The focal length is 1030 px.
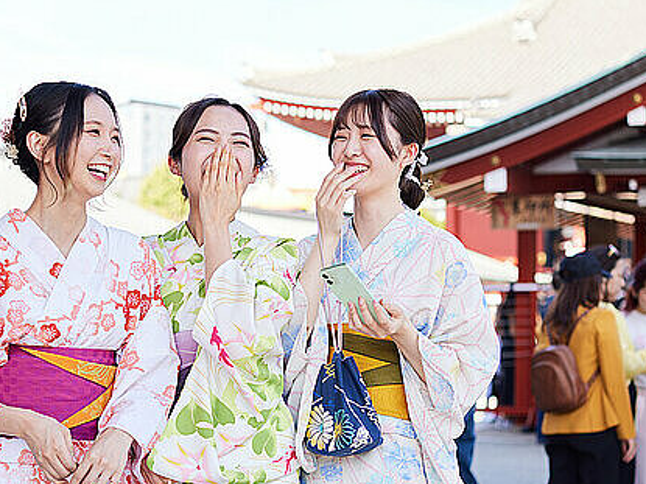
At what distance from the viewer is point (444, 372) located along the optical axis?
8.77 feet

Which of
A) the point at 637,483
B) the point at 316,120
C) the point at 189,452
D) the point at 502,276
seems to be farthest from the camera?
the point at 502,276

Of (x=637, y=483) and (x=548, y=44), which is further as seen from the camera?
(x=548, y=44)

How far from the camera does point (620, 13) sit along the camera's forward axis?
42.9ft

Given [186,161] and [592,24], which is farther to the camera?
[592,24]

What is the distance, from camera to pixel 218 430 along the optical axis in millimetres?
2516

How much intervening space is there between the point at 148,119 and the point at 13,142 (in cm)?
5215

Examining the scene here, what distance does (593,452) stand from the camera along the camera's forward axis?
533 cm

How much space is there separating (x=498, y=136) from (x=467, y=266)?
7209 millimetres

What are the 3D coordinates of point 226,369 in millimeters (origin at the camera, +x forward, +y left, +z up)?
(2529, 238, -314)

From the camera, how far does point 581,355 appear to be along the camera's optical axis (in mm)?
5365

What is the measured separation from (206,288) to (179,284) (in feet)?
0.51

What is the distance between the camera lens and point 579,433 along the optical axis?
5317 mm

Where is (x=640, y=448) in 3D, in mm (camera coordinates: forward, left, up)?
(6132, -1865, -1216)

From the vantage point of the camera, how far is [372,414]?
2.65 meters

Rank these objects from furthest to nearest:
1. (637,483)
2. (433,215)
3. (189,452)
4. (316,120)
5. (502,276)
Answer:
(433,215), (502,276), (316,120), (637,483), (189,452)

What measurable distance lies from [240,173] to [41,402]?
77cm

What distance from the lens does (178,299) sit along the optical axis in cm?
272

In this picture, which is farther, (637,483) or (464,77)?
(464,77)

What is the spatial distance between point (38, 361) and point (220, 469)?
504mm

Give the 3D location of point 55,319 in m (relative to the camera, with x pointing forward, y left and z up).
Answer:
(2.39, 0.63, -0.18)

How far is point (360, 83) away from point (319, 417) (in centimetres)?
1148

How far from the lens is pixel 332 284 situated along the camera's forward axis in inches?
99.9
